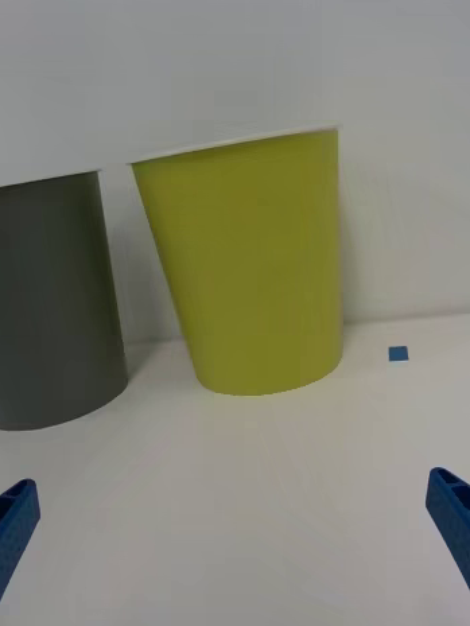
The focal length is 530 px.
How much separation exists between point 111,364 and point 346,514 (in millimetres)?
312

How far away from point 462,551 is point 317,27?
21.80 inches

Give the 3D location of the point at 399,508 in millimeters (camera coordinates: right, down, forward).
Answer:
(101, 121, 320)

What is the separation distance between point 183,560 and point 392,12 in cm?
53.6

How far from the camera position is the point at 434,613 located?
24.4 cm

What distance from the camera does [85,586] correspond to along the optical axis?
0.299m

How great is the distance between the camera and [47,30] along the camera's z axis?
60.1cm

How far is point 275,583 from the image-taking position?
0.278 m

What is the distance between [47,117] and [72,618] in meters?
0.555

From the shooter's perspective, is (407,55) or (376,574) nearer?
(376,574)

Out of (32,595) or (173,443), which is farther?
(173,443)

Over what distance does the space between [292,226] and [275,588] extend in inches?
11.27

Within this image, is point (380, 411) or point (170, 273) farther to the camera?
point (170, 273)

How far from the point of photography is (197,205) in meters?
0.441

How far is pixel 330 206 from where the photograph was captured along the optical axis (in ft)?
1.588

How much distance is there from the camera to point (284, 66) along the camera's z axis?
0.571 m

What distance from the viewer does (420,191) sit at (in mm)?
593

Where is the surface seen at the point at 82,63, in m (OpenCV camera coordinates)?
(-0.173, -0.282, 0.608)

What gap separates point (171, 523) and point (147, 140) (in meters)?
0.449

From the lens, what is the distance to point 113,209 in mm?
668

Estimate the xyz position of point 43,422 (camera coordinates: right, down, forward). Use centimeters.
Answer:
(-18.8, 10.7, 51.3)

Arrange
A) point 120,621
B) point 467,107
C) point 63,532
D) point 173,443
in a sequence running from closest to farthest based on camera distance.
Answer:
1. point 120,621
2. point 63,532
3. point 173,443
4. point 467,107

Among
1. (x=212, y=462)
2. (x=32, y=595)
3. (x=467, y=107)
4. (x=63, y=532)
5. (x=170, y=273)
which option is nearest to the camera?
(x=32, y=595)
